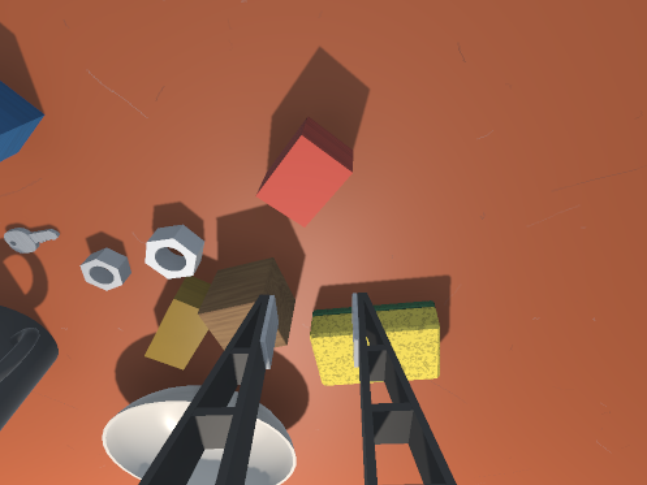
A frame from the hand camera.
The nut at (169,259) sits 28.0 centimetres from the camera.
The z-distance from the camera to the sponge at (401,328) is 27.8 centimetres.
From the lens, the cube at (241,295) is about 25.6 centimetres away.
In camera coordinates, the spot at pixel (96,351) has a depth of 35.8 centimetres.
By my estimate, the spot at pixel (497,477) is 45.6 centimetres from the camera.
